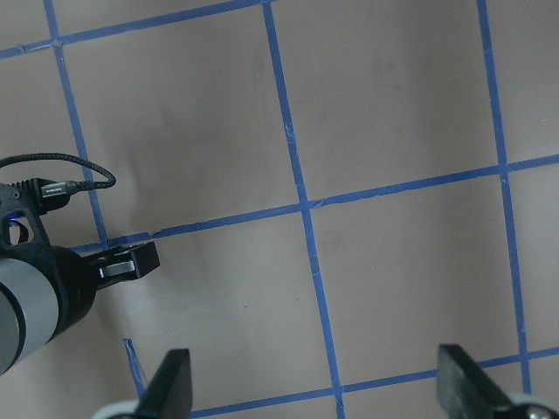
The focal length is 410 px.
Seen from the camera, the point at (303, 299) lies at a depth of 20in.
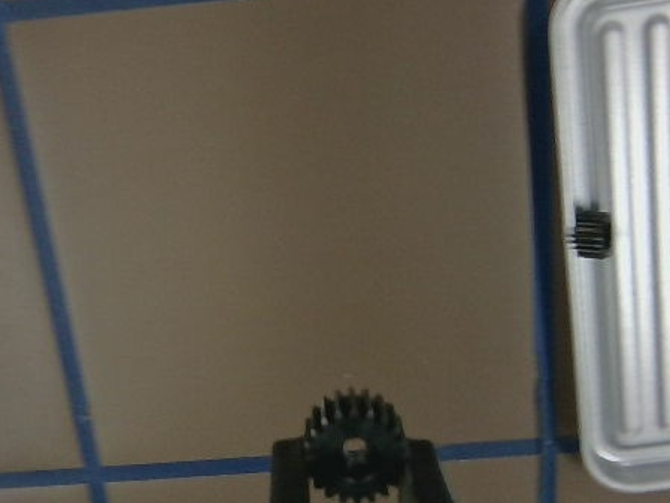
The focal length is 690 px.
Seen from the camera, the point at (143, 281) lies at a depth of 13in.
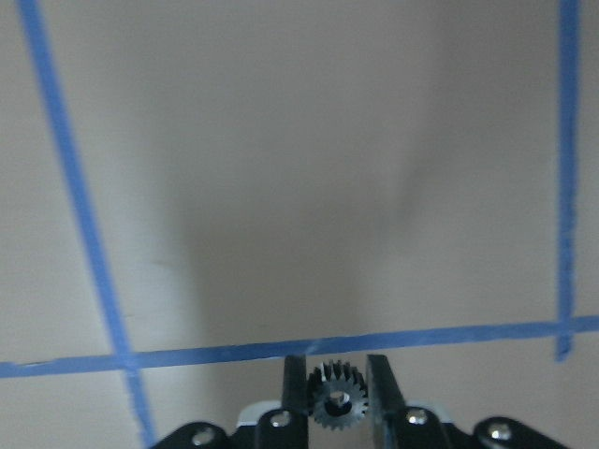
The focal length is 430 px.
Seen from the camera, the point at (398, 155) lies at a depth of 9in.
